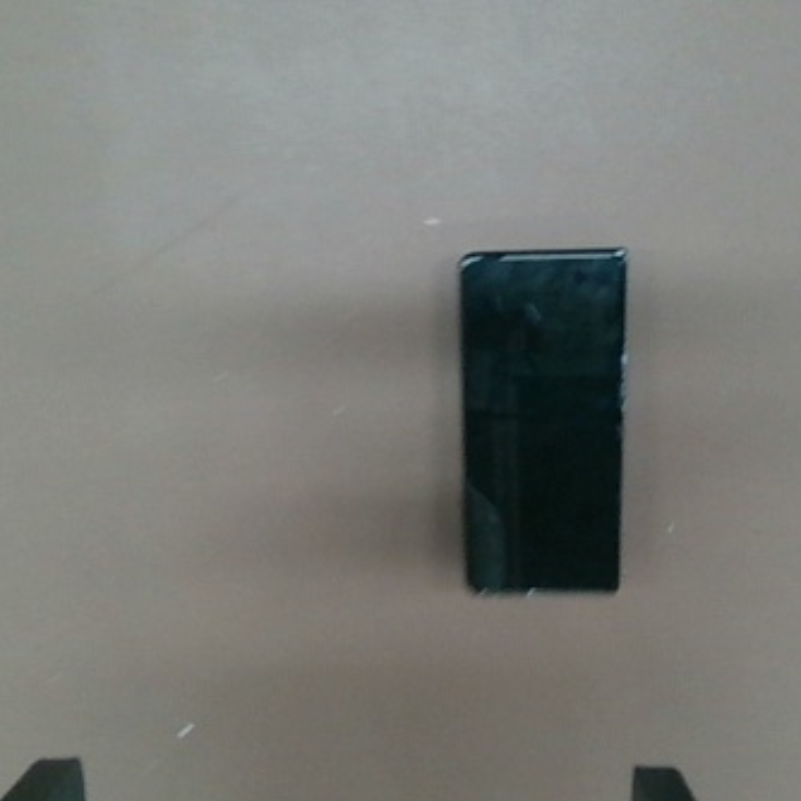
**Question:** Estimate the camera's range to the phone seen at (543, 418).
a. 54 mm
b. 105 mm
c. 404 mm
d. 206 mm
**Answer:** c

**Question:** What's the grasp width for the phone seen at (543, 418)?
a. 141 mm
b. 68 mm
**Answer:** b

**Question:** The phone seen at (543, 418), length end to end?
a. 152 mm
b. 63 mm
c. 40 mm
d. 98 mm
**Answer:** a

